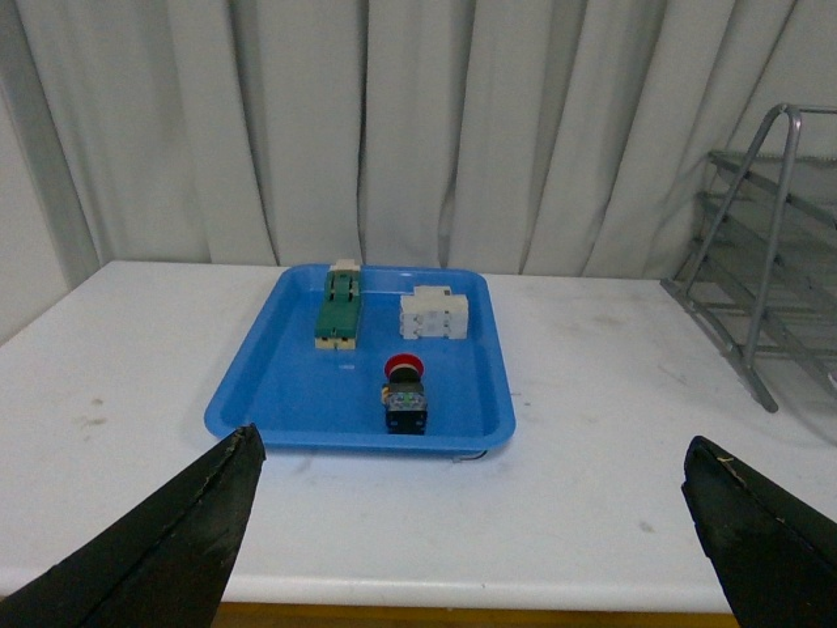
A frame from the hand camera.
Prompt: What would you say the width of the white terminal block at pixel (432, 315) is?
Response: 74 millimetres

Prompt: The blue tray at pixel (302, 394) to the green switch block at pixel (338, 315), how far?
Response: 106 millimetres

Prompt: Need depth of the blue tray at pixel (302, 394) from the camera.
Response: 506 millimetres

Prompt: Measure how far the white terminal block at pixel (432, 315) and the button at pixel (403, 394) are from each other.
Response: 142 millimetres

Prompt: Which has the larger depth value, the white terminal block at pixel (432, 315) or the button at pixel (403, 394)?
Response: the white terminal block

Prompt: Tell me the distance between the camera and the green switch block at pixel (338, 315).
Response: 576 millimetres

